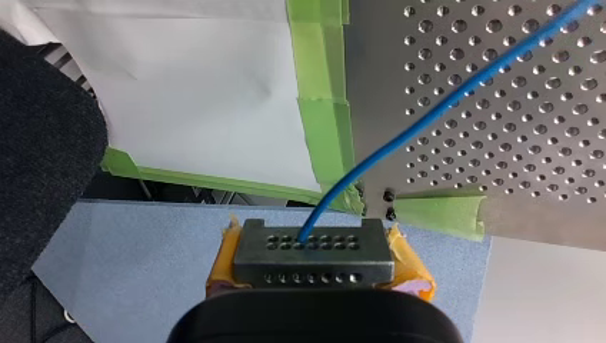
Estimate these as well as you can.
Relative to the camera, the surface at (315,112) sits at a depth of 36.0 cm.
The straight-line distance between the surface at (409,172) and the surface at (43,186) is 35.4 cm.
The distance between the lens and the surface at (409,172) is 38.2 cm.
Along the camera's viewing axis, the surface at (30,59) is 43.5 cm out.
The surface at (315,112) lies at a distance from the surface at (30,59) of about 30.2 cm.
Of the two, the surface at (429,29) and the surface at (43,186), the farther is the surface at (43,186).
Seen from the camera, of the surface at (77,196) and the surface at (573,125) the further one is the surface at (77,196).
